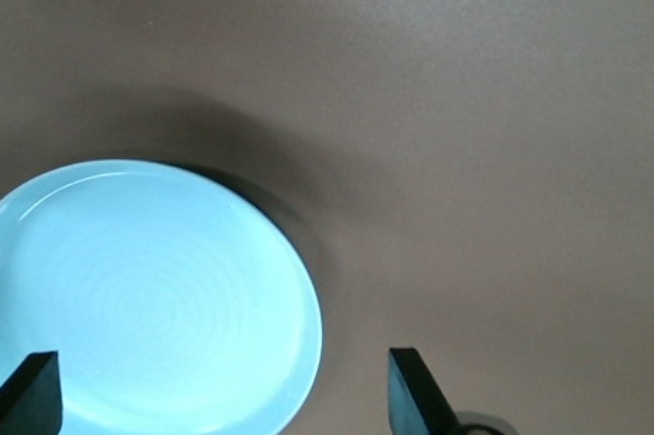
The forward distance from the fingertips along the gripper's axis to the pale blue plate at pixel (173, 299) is 12.0cm.
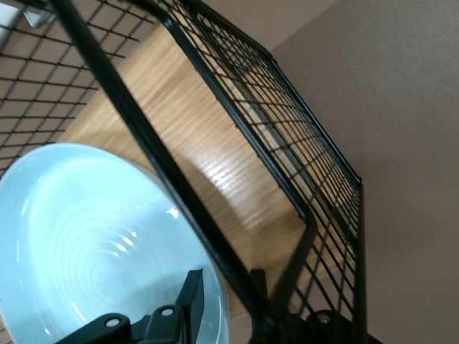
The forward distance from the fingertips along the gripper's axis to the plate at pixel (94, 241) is 2.7cm.
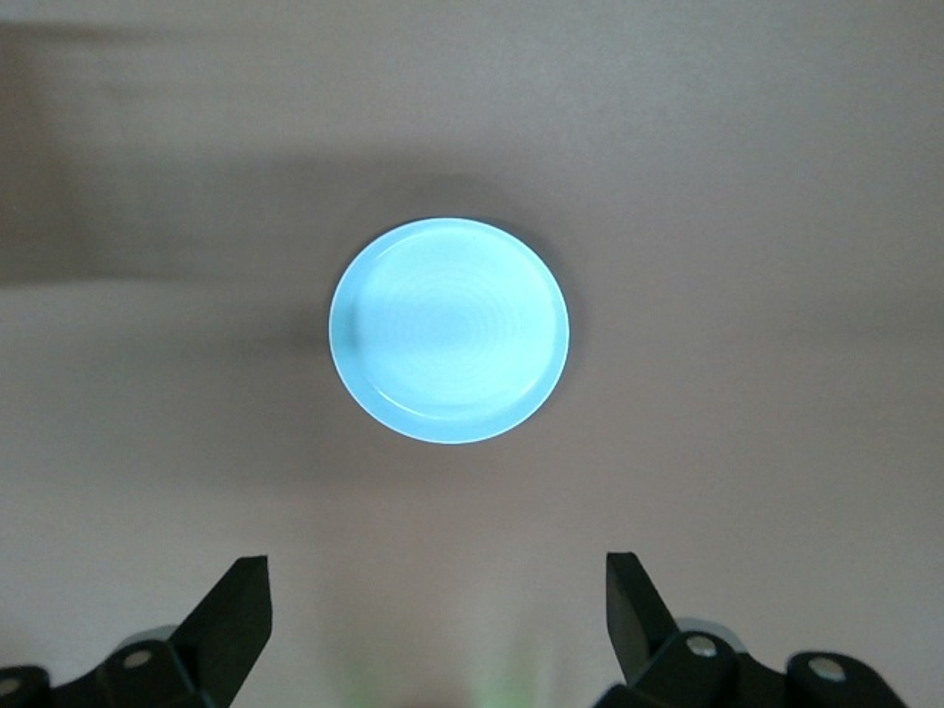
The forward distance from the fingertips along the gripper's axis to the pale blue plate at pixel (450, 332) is 29.7cm.
